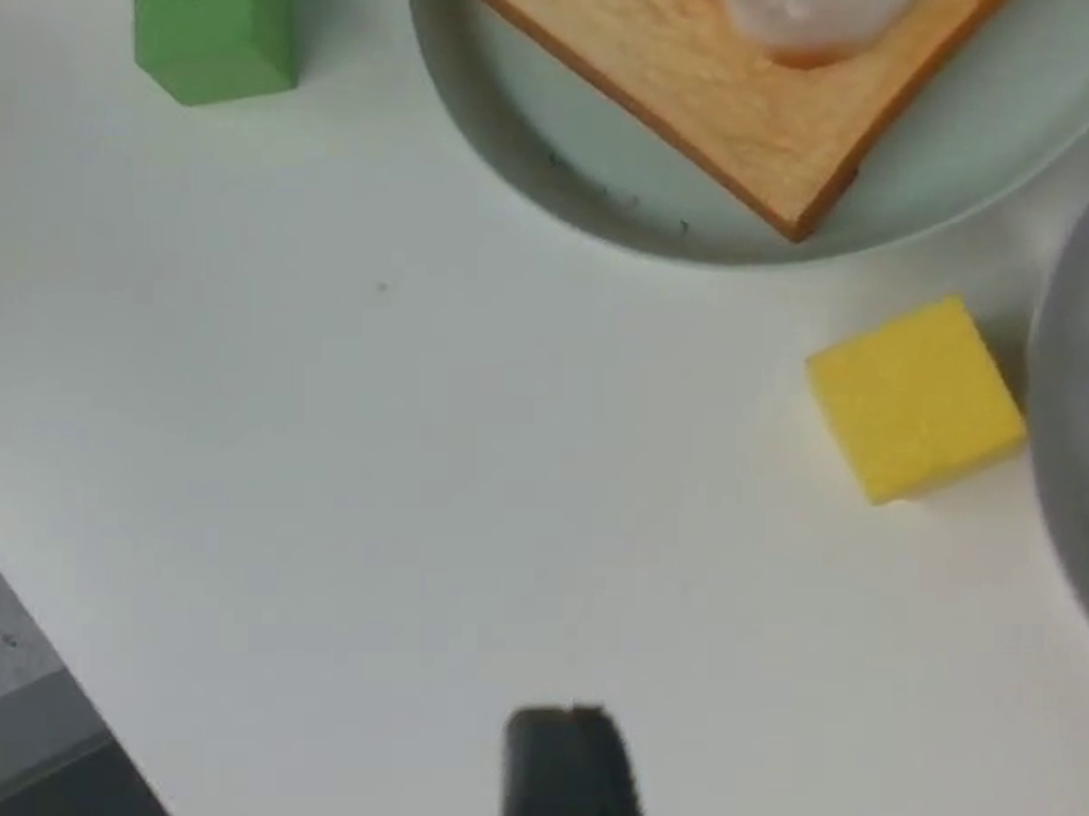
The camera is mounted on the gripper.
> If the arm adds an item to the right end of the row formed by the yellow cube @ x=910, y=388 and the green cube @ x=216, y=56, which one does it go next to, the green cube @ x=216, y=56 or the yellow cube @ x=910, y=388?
The yellow cube.
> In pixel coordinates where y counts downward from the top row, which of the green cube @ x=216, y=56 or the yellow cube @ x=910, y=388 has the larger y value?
The yellow cube.
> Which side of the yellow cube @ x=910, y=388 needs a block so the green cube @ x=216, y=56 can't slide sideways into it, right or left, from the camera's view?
Left.
